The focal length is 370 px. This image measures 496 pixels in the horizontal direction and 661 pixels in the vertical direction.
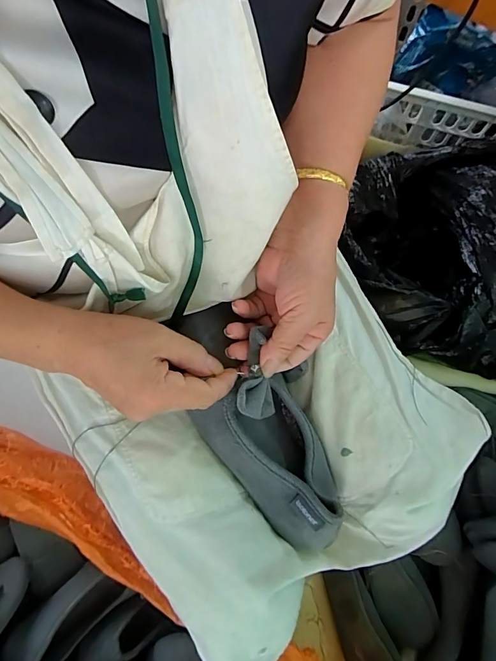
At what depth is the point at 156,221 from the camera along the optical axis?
24.5cm

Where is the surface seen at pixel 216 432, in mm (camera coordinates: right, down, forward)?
(-28, 91, 330)

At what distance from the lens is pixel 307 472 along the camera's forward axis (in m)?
0.338

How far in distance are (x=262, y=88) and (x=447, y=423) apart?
1.098 feet

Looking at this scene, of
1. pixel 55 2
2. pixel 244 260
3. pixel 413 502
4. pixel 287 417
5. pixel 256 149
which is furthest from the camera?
pixel 287 417

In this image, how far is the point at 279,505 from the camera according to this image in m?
0.327

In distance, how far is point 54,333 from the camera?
26.0cm

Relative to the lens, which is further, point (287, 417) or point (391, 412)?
point (287, 417)

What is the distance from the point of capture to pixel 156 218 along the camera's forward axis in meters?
0.243

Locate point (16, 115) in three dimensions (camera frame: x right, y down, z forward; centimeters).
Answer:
(-9.9, -9.2, 15.9)

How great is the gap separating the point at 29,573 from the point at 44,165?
0.562m

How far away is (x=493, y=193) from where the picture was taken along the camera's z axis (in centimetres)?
54.7

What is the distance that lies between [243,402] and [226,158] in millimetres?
174

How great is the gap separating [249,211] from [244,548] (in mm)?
272

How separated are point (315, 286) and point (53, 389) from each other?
0.880 feet

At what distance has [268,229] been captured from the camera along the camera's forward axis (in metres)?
0.273

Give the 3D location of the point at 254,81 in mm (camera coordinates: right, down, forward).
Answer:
(3, -121, 181)

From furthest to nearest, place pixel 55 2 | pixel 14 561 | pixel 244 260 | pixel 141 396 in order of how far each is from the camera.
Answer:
pixel 14 561
pixel 244 260
pixel 141 396
pixel 55 2

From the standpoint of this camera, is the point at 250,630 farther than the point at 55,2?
Yes

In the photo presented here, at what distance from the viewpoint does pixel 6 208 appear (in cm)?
19.3

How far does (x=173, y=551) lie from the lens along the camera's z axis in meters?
0.309

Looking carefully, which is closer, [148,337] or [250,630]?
[148,337]

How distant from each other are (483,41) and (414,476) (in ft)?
2.463
